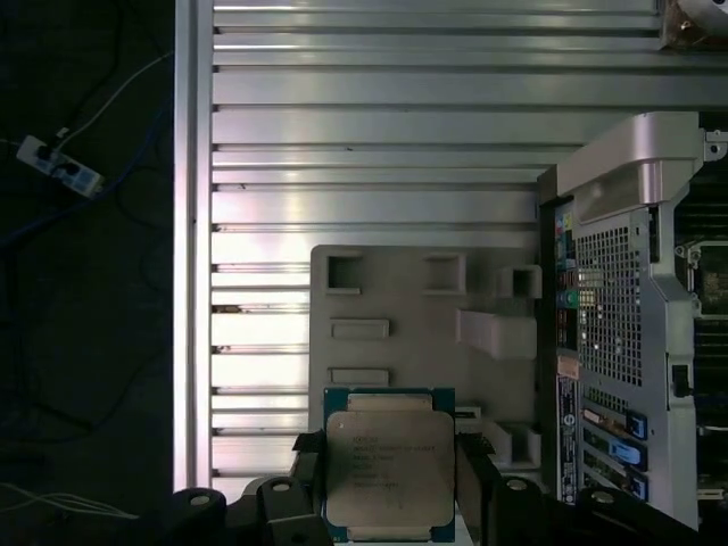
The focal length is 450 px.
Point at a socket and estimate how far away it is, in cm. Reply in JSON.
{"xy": [84, 181], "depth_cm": 122.5}
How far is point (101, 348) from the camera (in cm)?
121.7
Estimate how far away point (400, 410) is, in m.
0.148
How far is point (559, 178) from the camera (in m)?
0.386
